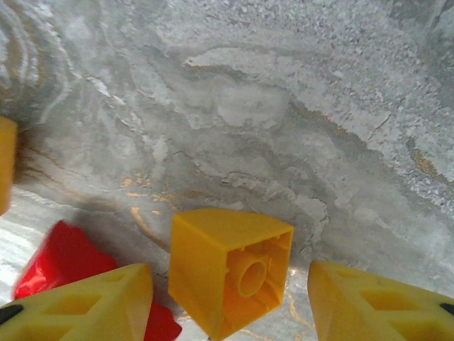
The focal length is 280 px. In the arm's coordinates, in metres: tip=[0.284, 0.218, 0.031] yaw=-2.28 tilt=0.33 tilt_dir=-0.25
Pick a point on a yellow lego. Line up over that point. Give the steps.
Yellow lego: pixel (213, 269)
Where the gripper would land: (231, 275)
Offset right in the image: about -0.003 m
Offset up in the image: about 0.009 m
Image right, in the arm's axes = (cos(yaw), sin(yaw)) = (cos(-2.28), sin(-2.28)) = (-0.651, -0.759)
Image up, in the arm's axes = (-sin(yaw), cos(yaw)) = (0.759, -0.651)
Move = offset right * image right + offset up * image up = -0.003 * (-0.651, -0.759) + 0.009 * (0.759, -0.651) = (0.009, -0.004) m
New position = tip + move = (0.284, 0.218) + (0.009, -0.004) = (0.293, 0.214) m
Length of the move = sqrt(0.009^2 + (-0.004)^2) = 0.010 m
Lined up already (within 0.02 m)? 0.010 < 0.02, so yes
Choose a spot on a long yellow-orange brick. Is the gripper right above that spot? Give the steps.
Long yellow-orange brick: pixel (8, 127)
Where the gripper would land: (231, 275)
Offset right in the image: about -0.076 m
Offset up in the image: about 0.051 m
Image right, in the arm's axes = (cos(yaw), sin(yaw)) = (cos(-2.28), sin(-2.28)) = (-0.651, -0.759)
Image up, in the arm's axes = (-sin(yaw), cos(yaw)) = (0.759, -0.651)
Move = offset right * image right + offset up * image up = -0.076 * (-0.651, -0.759) + 0.051 * (0.759, -0.651) = (0.088, 0.024) m
New position = tip + move = (0.284, 0.218) + (0.088, 0.024) = (0.372, 0.242) m
Length of the move = sqrt(0.088^2 + 0.024^2) = 0.091 m
Lined up (within 0.02 m)? 0.091 >= 0.02, so no
